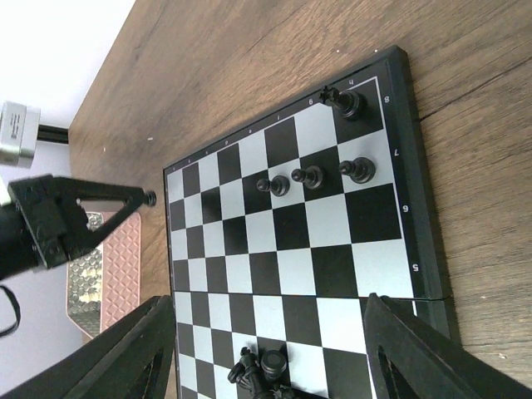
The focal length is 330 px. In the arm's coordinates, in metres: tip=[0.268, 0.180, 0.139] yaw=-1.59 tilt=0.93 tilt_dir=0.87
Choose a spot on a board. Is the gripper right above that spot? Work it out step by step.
Board: at (272, 272)
Going straight down, the gripper lands at: (420, 277)
Gap right in the image ≈ -0.109 m
Gap up in the image ≈ -0.007 m
Image right, in the arm's axes = (cos(yaw), sin(yaw)) = (cos(-1.59), sin(-1.59)) = (-0.019, -1.000)
Image up, in the arm's axes = (-sin(yaw), cos(yaw)) = (1.000, -0.019)
Move = gap right × image right + gap up × image up = -0.109 × (-0.019, -1.000) + (-0.007) × (1.000, -0.019) = (-0.005, 0.109) m
New position = tip + move = (0.268, 0.180) + (-0.005, 0.109) = (0.263, 0.289) m
Length of the move = √((-0.005)² + 0.109²) = 0.109 m
Lined up (within 0.02 m)? 0.109 ≥ 0.02, so no
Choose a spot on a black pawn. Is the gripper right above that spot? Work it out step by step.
Black pawn: at (361, 169)
Going straight down, the gripper lands at: (420, 277)
Gap right in the image ≈ -0.026 m
Gap up in the image ≈ 0.060 m
Image right, in the arm's axes = (cos(yaw), sin(yaw)) = (cos(-1.59), sin(-1.59)) = (-0.019, -1.000)
Image up, in the arm's axes = (-sin(yaw), cos(yaw)) = (1.000, -0.019)
Move = gap right × image right + gap up × image up = -0.026 × (-0.019, -1.000) + 0.060 × (1.000, -0.019) = (0.060, 0.025) m
New position = tip + move = (0.268, 0.180) + (0.060, 0.025) = (0.328, 0.205) m
Length of the move = √(0.060² + 0.025²) = 0.065 m
Lined up (within 0.02 m)? 0.065 ≥ 0.02, so no
